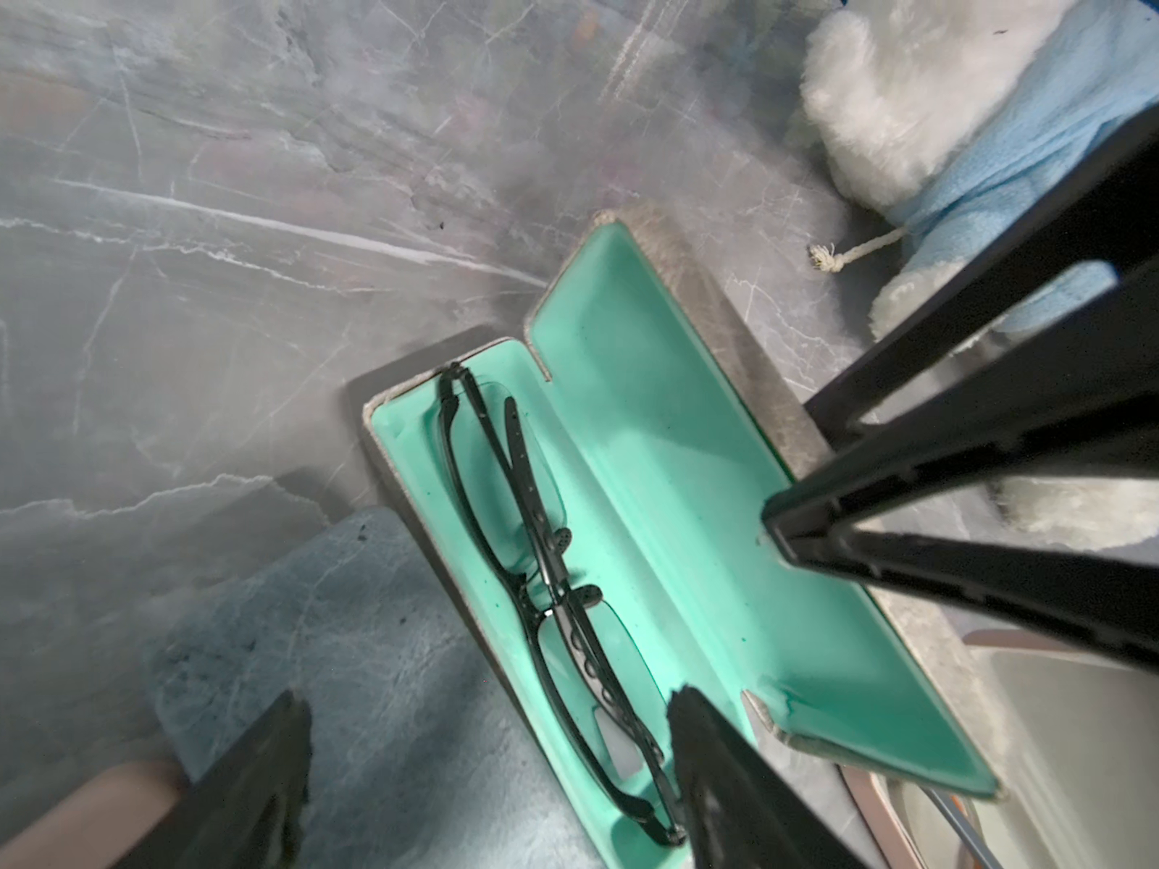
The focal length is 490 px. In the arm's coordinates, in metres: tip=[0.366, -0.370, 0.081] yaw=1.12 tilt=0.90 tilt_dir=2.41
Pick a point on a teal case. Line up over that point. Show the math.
Teal case: at (665, 466)
Going straight down, the gripper lands at: (467, 693)
Gap right in the image: about 0.060 m
Gap up in the image: about 0.059 m
Image right, in the arm's axes = (cos(yaw), sin(yaw)) = (cos(1.12), sin(1.12)) = (0.436, 0.900)
Image up, in the arm's axes = (-sin(yaw), cos(yaw)) = (-0.900, 0.436)
Move = gap right * image right + gap up * image up = 0.060 * (0.436, 0.900) + 0.059 * (-0.900, 0.436) = (-0.027, 0.080) m
Target = tip + move = (0.366, -0.370) + (-0.027, 0.080) = (0.339, -0.290) m
Distance to move = sqrt((-0.027)^2 + 0.080^2) = 0.084 m
Already lined up (within 0.02 m)? 0.084 >= 0.02, so no
